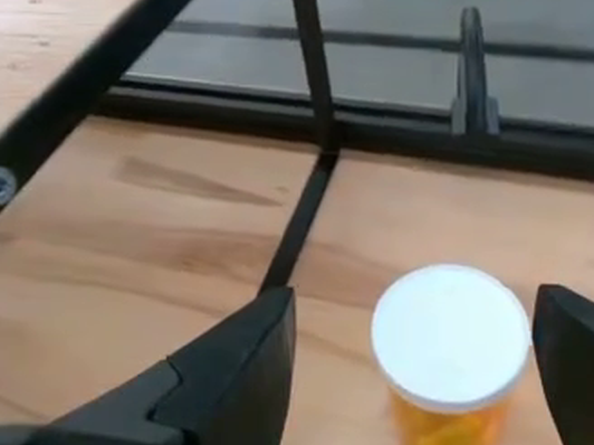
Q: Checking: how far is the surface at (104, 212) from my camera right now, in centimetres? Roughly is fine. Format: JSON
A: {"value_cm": 33}
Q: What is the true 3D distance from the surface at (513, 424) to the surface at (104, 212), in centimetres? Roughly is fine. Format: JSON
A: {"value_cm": 23}
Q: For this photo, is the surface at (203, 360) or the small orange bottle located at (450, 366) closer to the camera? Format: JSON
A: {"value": "surface at (203, 360)"}
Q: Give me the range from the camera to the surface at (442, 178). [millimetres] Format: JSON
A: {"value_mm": 300}
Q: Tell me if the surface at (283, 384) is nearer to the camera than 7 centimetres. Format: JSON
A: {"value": false}
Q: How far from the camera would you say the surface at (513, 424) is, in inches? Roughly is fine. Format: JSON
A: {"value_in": 8}
